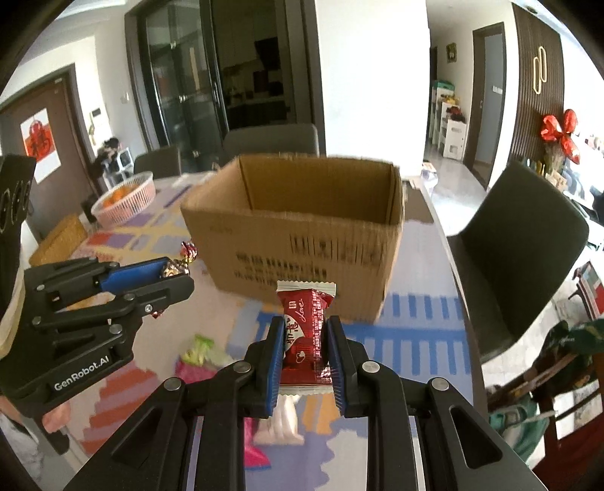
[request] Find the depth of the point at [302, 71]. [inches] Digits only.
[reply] 42.0
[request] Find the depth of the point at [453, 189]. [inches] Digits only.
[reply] 78.6
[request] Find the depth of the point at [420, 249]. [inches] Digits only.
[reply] 14.0
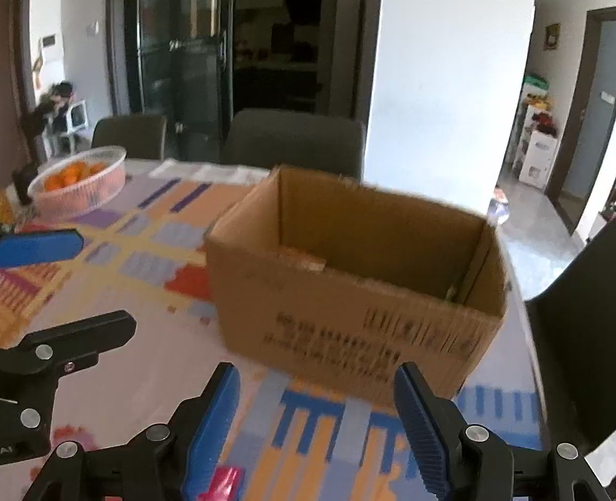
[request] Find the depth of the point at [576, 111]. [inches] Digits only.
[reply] 85.5
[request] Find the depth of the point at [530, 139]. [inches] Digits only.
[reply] 103.1
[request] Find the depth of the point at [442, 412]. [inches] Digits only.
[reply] 3.2
